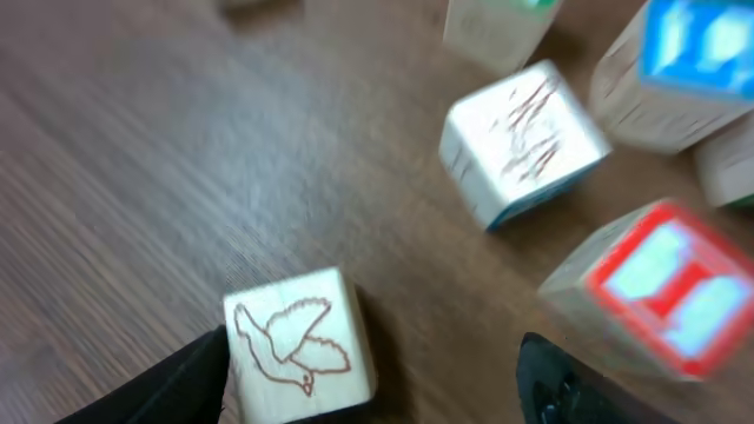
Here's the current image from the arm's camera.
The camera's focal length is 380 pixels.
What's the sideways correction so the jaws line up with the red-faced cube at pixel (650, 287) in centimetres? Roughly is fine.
7 centimeters right or so.
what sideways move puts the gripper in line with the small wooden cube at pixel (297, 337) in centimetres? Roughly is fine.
2 centimeters left, more or less.
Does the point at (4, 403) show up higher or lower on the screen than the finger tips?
The point at (4, 403) is lower in the image.
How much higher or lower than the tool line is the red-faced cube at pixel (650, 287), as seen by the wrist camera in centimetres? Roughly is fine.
It's 2 centimeters up.
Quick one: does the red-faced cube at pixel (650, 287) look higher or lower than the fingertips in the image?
In the image, the red-faced cube at pixel (650, 287) appears higher than the fingertips.
